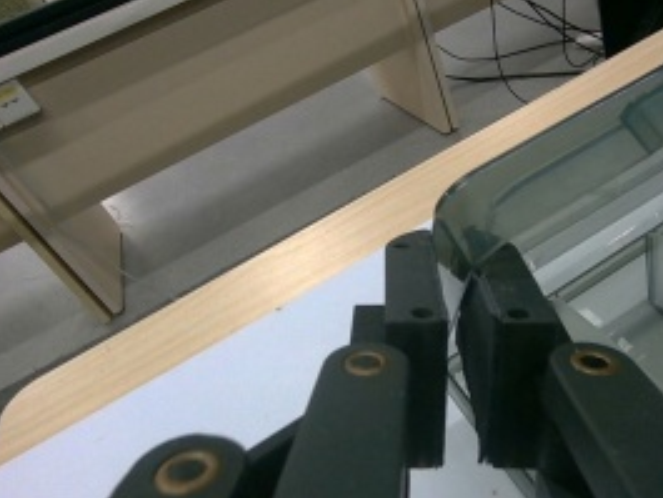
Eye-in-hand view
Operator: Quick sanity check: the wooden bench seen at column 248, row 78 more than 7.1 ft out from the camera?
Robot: No.
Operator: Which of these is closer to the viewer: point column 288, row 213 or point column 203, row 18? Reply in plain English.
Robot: I'd say point column 203, row 18.
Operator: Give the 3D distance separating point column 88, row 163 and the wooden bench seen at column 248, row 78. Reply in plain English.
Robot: Around 1.5 ft.
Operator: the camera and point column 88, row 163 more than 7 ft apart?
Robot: No.
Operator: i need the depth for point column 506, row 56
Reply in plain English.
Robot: About 6.6 ft.
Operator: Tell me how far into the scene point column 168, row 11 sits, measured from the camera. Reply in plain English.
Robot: Roughly 4.4 ft.
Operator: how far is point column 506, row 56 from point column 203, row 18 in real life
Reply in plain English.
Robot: About 3.9 ft.
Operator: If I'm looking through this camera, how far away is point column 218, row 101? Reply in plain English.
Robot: Estimated at 4.9 ft.
